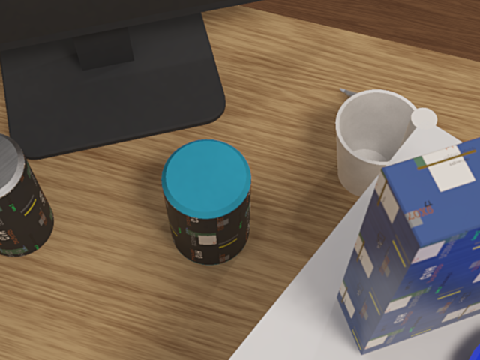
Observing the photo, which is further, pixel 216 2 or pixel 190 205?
pixel 216 2

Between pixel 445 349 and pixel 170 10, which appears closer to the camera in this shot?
pixel 445 349

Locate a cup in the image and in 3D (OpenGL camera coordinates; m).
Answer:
(369, 136), at (0.126, 0.043, -0.742)

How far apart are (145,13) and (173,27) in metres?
0.096

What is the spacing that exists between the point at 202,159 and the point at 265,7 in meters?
1.273

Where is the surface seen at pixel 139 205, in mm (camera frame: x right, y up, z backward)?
(-96, -24, -734)

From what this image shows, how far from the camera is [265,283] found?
697 millimetres

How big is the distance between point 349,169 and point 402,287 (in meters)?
0.354

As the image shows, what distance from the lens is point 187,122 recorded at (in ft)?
2.513

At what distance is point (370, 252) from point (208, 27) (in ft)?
1.705

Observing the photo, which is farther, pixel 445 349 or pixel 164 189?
pixel 164 189

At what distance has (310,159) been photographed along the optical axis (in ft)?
2.486

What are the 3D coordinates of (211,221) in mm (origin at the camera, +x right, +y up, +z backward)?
(-23, -34, -617)

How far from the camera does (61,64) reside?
0.799 meters

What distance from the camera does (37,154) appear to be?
0.749 meters

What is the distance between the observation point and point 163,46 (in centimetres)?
81.0

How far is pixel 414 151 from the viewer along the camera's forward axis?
50.9 cm

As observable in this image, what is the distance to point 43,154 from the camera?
0.750 m
